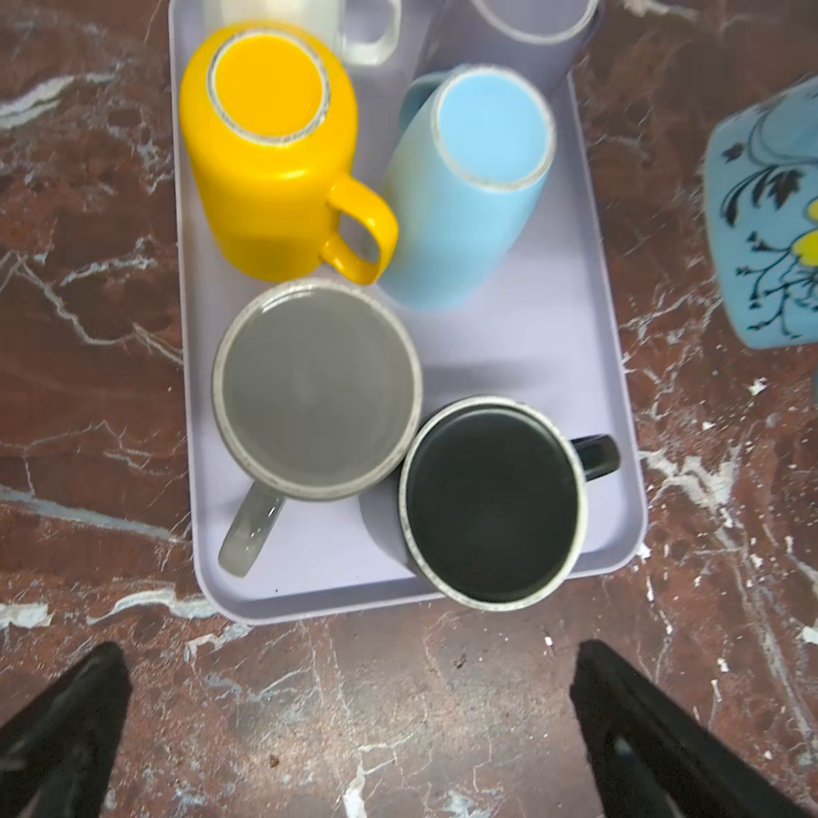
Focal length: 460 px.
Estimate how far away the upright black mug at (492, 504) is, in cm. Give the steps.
True span ≈ 7.9 cm
Opposite edges: (452, 599), (533, 409)
Span in pixels = √((533 - 452)² + (599 - 409)²) = 207 px
Depth = focal length · true span / span in pixels = 460 · 7.9 / 207 = 17.6 cm
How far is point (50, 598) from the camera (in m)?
0.25
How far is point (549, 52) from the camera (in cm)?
23.8
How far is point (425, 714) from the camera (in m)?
0.26
